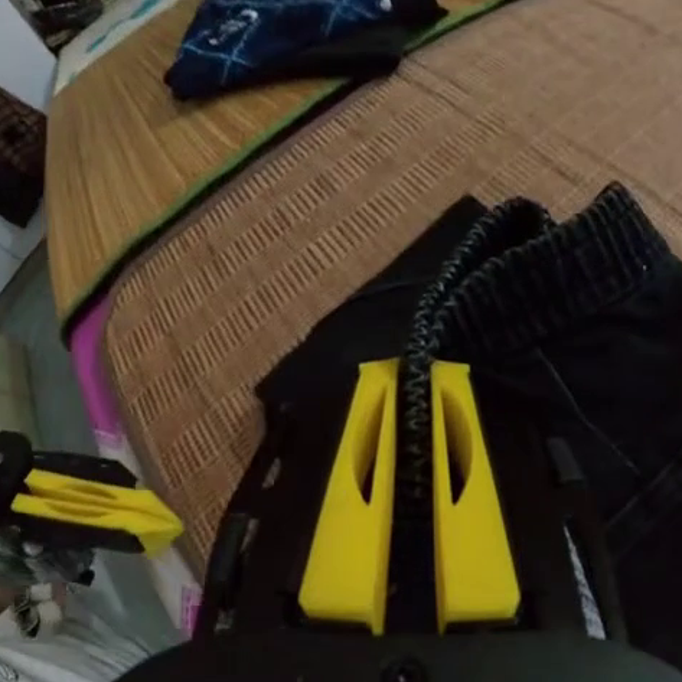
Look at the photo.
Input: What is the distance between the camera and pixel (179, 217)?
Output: Looks like 18.6 inches.
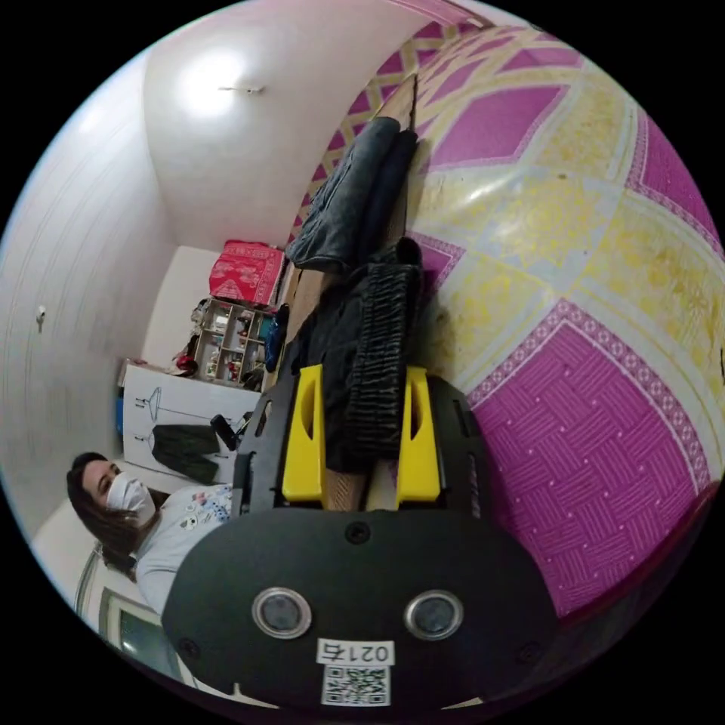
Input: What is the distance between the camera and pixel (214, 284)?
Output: Looks like 105.5 inches.
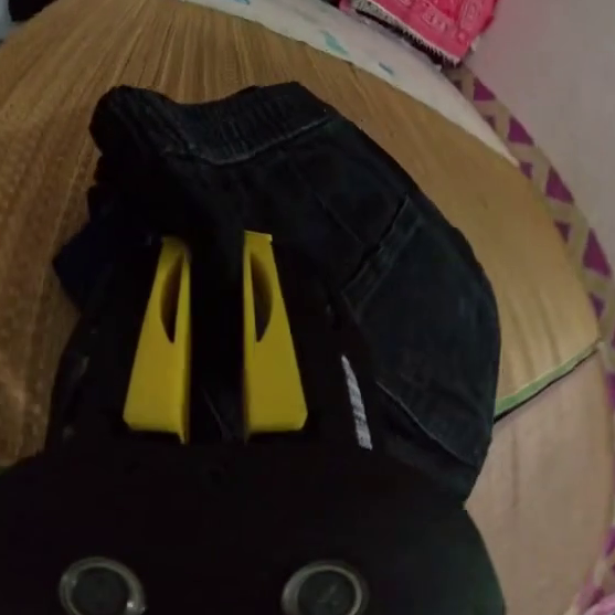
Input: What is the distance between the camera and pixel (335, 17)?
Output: Looks like 48.4 inches.
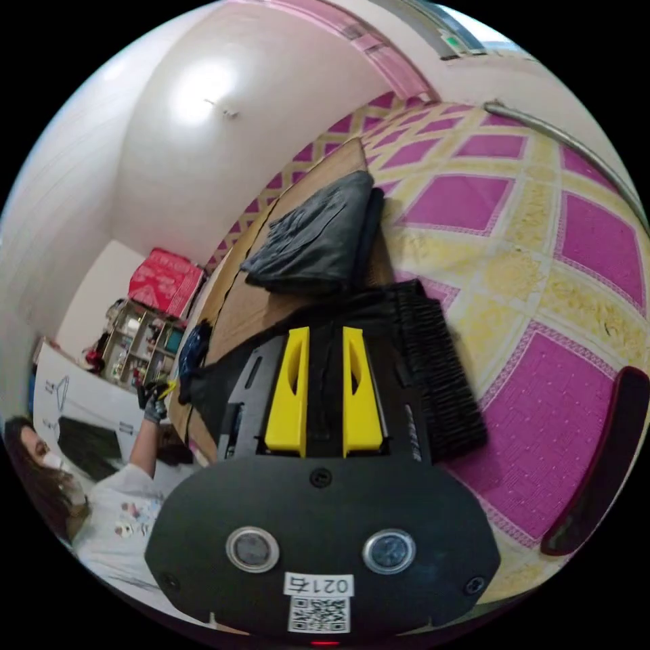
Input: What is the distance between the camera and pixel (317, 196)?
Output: Looks like 17.5 inches.
